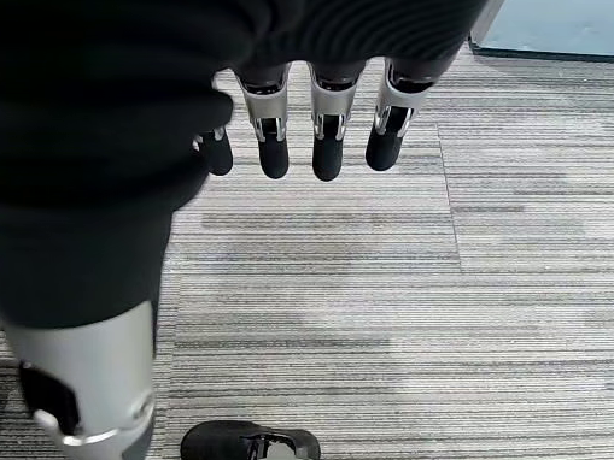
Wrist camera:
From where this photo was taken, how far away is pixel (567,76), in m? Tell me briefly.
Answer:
Pixel (567,76) sits 0.793 meters from the camera.
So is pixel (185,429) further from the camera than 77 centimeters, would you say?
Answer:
no
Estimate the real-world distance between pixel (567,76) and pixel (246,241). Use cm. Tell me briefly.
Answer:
distance from pixel (567,76) to pixel (246,241) is roughly 70.7 centimeters
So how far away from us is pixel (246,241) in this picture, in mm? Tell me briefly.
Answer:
The camera is separated from pixel (246,241) by 635 millimeters.
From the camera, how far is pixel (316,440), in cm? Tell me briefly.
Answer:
Looking through the camera, pixel (316,440) is about 49.9 centimeters away.
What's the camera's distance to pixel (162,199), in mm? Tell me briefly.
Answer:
Seen from the camera, pixel (162,199) lies at a depth of 63 millimeters.
